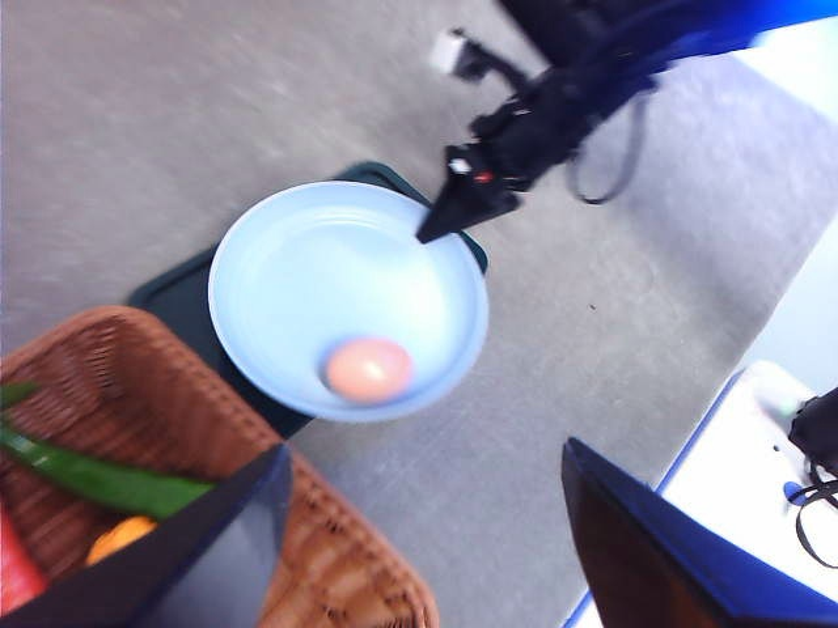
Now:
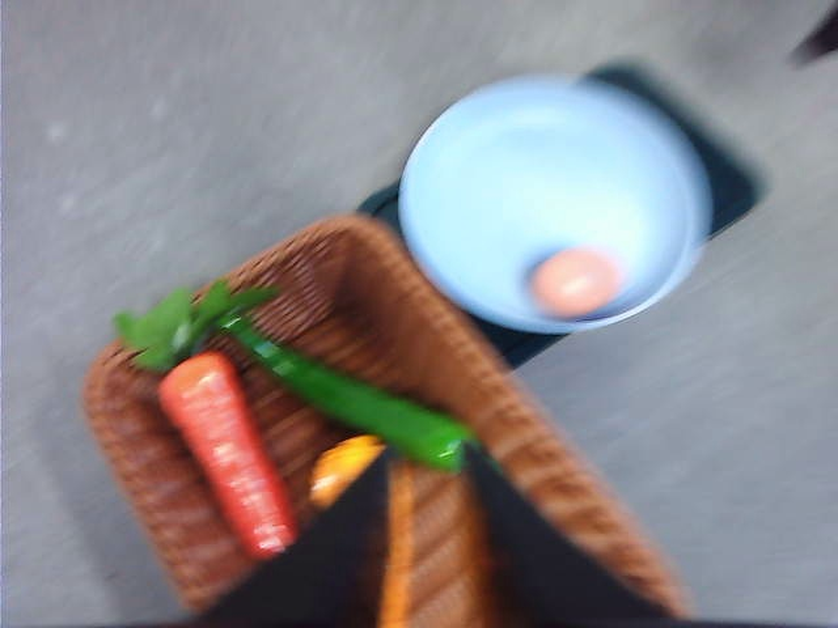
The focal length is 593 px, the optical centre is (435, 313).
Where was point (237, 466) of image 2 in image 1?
out of view
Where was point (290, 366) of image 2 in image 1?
[52, 460]
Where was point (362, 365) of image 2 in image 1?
[137, 452]
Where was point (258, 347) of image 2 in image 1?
[13, 442]
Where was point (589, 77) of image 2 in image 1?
[346, 176]
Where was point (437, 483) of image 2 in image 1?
hidden
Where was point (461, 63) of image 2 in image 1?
[229, 164]
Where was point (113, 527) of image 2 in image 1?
out of view
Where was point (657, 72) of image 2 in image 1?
[402, 172]
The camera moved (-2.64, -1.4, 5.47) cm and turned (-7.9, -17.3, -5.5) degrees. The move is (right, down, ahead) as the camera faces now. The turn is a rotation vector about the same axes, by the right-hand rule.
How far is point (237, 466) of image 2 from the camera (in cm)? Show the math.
Match in image 1: out of view, so can't triangulate
Depth ≈ 32.6 cm
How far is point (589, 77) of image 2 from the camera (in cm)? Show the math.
Match in image 1: (346, 176)
Lens distortion: small
With the camera's turn undone = (346, 176) rotated by (7.9, 17.3, 5.5) degrees = (545, 86)
Shift in x = 545 - 589 = -44 px
Pixels from centre = 545 - 435 = 110 px
Depth = (focal length * move right - pixels from centre * move ahead) / shift = (593 * (-2.64) - 110 * 5.47) / (-44) = (-1565.52 - 601.7) / (-44) = -2167.22 / (-44) = 49.3 cm
